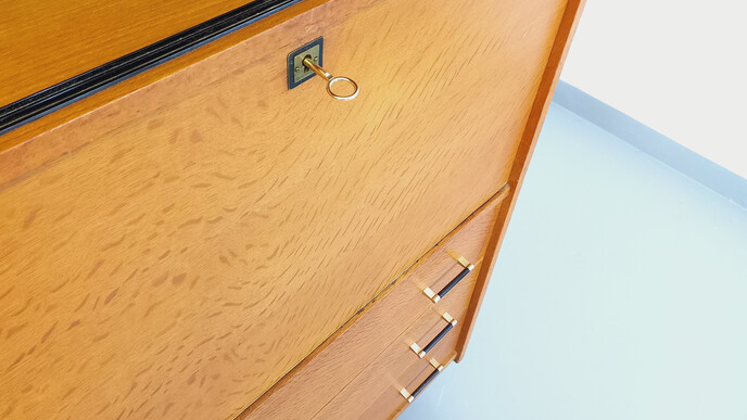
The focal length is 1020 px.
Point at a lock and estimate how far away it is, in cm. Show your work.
Location: (299, 62)
Opposite edges: (289, 89), (320, 37)
Size in pixels = sqrt((320 - 289)^2 + (89 - 37)^2) = 61 px
Actual size: about 5.0 cm
Depth = focal length * actual size / size in pixels = 1020 * 5.0 / 61 = 83.6 cm
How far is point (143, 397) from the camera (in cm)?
92.2
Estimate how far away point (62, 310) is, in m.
0.792
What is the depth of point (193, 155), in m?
0.806
